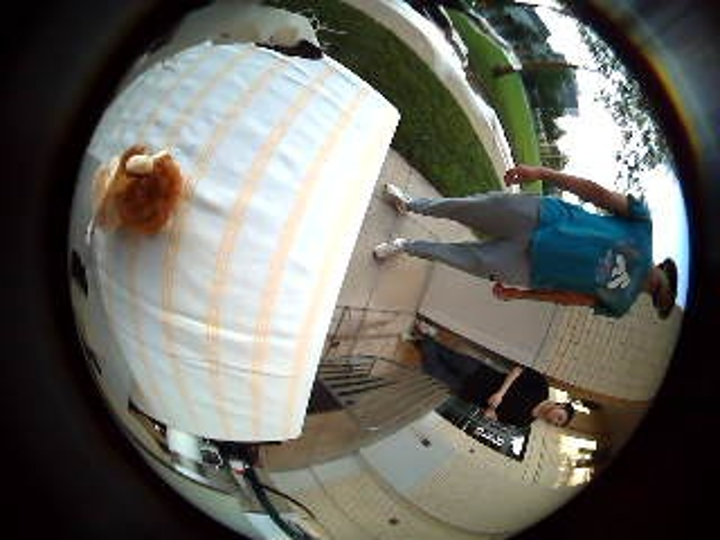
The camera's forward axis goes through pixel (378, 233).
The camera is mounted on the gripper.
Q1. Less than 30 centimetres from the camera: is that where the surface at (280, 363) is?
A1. Yes

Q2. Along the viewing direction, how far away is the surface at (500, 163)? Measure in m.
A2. 2.686 metres

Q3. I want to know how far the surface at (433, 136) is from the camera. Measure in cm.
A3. 134.0 centimetres

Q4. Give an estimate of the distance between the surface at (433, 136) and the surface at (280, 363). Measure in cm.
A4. 179.7 centimetres

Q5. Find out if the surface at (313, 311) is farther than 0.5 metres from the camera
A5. No

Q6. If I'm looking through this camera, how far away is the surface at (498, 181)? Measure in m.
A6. 2.630 metres

